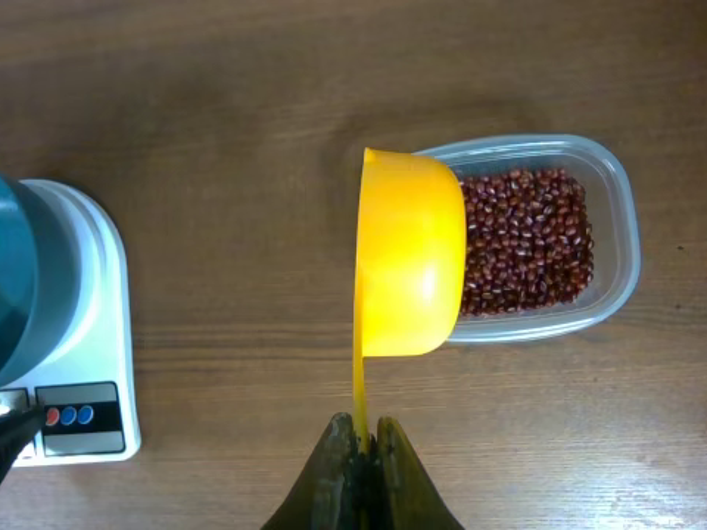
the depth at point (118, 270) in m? Depth: 0.375 meters.
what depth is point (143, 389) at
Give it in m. Depth: 0.387 meters.
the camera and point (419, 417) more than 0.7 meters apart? no
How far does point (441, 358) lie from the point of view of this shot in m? About 0.356 meters.
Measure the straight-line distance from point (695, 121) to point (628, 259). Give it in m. Close to 0.157 meters.
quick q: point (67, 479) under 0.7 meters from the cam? yes
